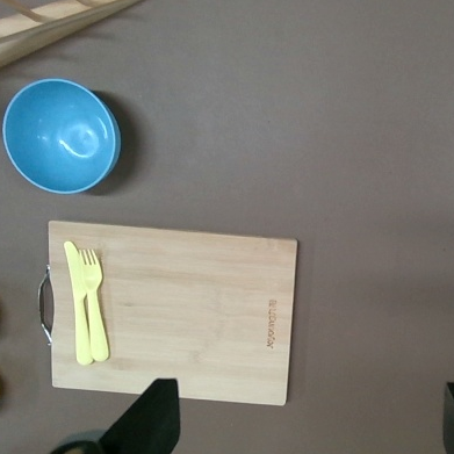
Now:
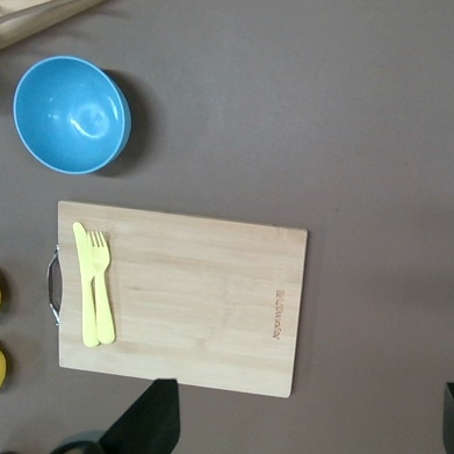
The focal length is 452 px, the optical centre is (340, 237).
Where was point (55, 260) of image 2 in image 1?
[46, 280]
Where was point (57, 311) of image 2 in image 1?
[49, 331]
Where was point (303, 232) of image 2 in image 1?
[293, 242]
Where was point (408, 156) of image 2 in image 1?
[391, 165]
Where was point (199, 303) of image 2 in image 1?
[192, 316]
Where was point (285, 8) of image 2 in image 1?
[268, 28]
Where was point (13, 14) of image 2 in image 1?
[1, 39]
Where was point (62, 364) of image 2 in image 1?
[55, 384]
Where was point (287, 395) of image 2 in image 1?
[282, 403]
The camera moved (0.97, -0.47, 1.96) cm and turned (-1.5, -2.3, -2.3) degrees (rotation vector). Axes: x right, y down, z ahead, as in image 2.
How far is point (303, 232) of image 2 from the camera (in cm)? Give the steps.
Match in image 1: (293, 242)
Lens distortion: small
With the camera's turn undone = (293, 242) rotated by (1.5, 2.3, 2.3) degrees = (311, 229)
Parallax in x = 311 - 303 = 8 px, too small to triangulate
Estimated depth ≈ 58.2 cm
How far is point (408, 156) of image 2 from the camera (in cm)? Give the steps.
Match in image 1: (391, 165)
Lens distortion: small
With the camera's turn undone = (391, 165) rotated by (1.5, 2.3, 2.3) degrees = (413, 155)
Parallax in x = 413 - 408 = 5 px, too small to triangulate
Estimated depth ≈ 57.2 cm
